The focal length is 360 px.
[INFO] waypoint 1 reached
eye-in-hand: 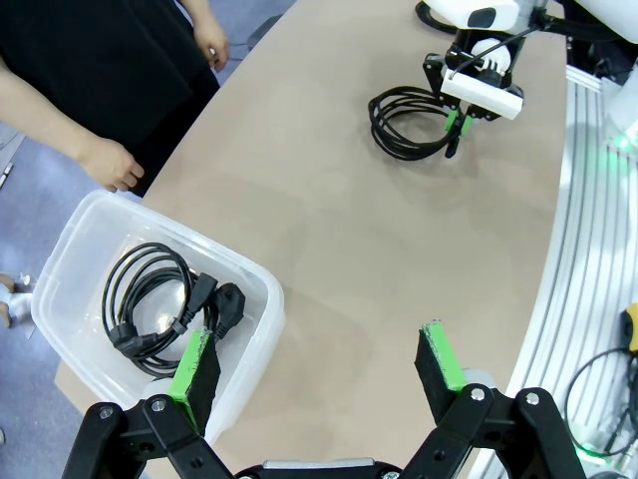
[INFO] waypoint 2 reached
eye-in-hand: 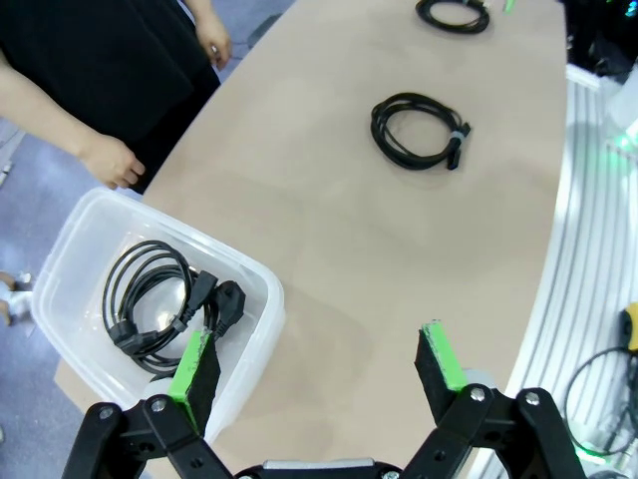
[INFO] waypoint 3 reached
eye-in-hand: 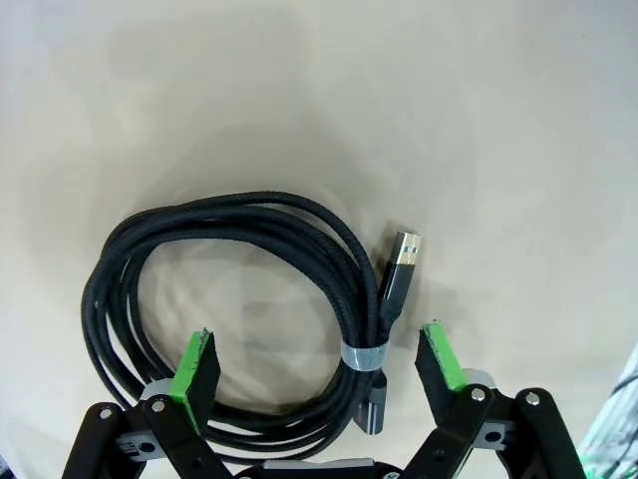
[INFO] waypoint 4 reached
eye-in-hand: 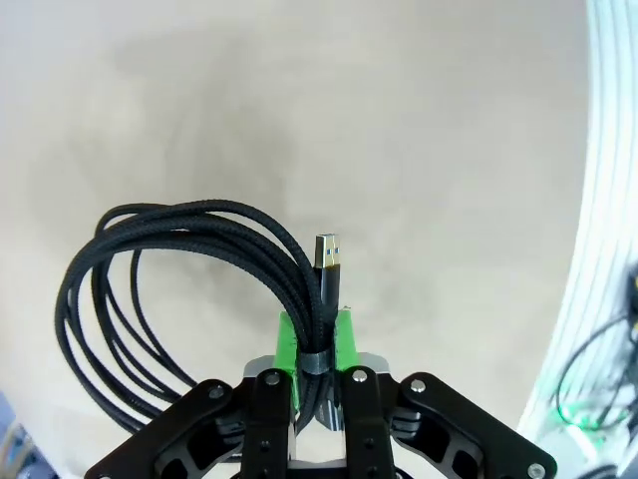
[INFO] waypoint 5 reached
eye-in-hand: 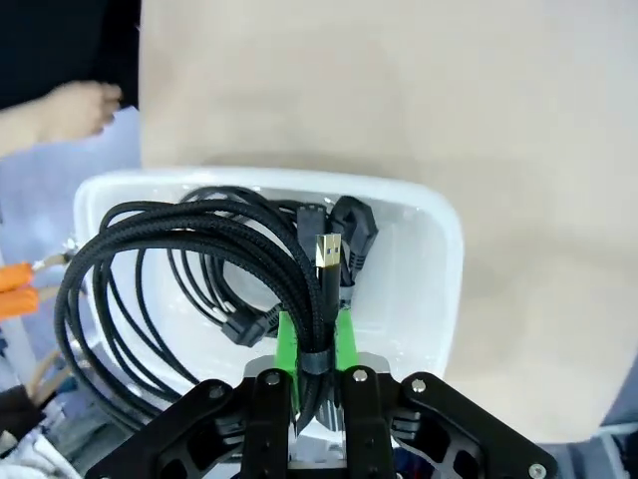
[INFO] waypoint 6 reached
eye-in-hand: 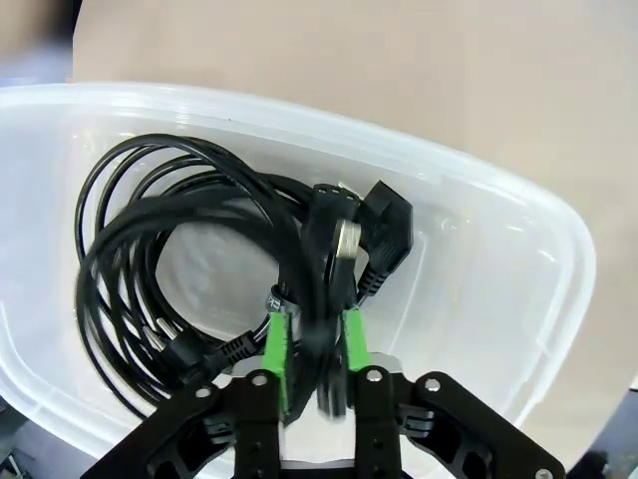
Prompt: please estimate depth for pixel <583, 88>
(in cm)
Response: 19.4

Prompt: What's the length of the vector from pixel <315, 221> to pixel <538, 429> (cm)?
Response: 32.4

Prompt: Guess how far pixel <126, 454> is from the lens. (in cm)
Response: 7.2

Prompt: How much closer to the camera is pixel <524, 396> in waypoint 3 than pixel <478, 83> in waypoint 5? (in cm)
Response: 17.6

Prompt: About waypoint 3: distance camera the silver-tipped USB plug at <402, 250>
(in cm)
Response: 13.4

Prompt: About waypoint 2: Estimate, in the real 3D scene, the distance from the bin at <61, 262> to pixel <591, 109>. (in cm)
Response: 108.3

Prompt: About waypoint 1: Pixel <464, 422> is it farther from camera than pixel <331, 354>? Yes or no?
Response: no

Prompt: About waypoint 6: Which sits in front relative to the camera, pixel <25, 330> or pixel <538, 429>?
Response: pixel <25, 330>

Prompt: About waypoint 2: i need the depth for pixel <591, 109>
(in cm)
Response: 63.6

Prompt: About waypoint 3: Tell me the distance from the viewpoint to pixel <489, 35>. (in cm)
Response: 11.1

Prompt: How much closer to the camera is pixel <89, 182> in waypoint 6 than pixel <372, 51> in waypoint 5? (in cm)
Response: 8.3

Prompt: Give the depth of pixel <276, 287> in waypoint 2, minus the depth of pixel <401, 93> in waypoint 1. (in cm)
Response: -17.7

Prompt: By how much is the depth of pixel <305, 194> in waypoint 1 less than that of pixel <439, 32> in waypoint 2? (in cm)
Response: 8.7

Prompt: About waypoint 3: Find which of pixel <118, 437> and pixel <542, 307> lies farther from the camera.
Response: pixel <542, 307>

